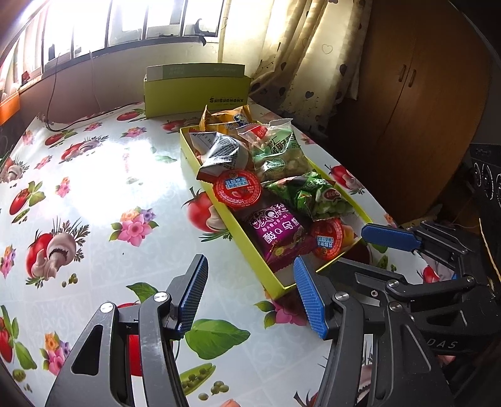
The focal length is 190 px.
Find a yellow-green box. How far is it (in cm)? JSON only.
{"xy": [176, 95], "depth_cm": 37.7}
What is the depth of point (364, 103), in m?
0.74
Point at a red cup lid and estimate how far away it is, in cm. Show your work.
Position in the image: (237, 188)
Edges: (213, 188), (261, 188)
Apparent size = 261 − 213 = 48 px
Actual size ≈ 4.8 cm
Distance = focal length × actual size / apparent size = 190 × 4.8 / 48 = 19.0 cm
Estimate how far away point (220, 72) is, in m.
0.38
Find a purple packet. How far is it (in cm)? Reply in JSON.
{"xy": [282, 238], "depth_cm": 16.7}
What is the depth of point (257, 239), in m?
0.17
